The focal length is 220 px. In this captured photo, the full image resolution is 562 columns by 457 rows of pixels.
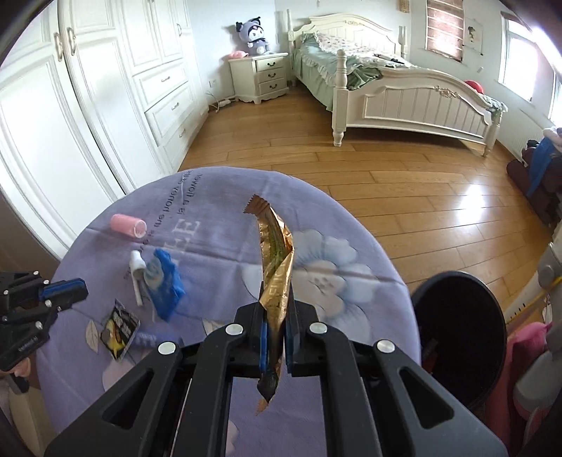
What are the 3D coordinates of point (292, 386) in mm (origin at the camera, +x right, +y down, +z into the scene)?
(13, 128, 151)

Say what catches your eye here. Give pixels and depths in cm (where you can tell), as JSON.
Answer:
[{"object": "purple tablecloth", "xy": [218, 197], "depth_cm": 29.2}, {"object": "black bin", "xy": [457, 334]}, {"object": "gold snack wrapper", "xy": [276, 253], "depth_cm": 11.6}, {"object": "battery card", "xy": [118, 332], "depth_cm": 17.6}]

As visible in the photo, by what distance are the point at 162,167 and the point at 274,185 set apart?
3.580 ft

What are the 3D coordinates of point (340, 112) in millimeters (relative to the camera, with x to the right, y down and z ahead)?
(401, -774, 1155)

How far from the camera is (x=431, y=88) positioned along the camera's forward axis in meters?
0.956

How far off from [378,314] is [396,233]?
82.3 centimetres

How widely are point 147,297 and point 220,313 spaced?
0.311ft

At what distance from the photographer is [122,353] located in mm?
166

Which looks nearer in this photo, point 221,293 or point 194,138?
point 221,293

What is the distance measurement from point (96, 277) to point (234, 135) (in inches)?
64.05

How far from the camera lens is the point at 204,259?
236 mm

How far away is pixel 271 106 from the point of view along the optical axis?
6.506ft

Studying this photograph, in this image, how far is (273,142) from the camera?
1.441 m

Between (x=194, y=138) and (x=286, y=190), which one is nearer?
(x=286, y=190)

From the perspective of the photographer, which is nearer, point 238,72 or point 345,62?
point 345,62

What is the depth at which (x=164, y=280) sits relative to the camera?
0.659 ft

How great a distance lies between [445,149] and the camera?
4.422ft

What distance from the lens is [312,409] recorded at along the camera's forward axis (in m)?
0.137
